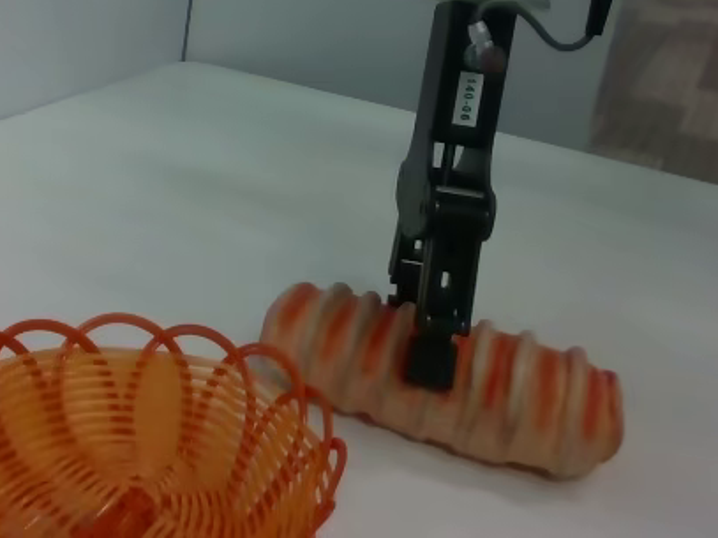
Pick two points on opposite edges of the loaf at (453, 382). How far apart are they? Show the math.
Actual size ≈ 13.3 cm
Opposite edges: (263, 324), (621, 433)
Size in the image = √((621 - 263)² + (433 - 324)²) = 374 px
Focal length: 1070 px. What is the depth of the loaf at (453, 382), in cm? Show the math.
Distance from the camera = focal length · actual size / size in the image = 1070 · 13.3 / 374 = 38.1 cm
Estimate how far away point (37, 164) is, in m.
0.635
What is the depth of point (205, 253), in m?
0.543
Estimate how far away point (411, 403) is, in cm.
38.9
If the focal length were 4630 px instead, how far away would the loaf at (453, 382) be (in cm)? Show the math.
Distance from the camera = focal length · actual size / size in the image = 4630 · 13.3 / 374 = 164.6 cm
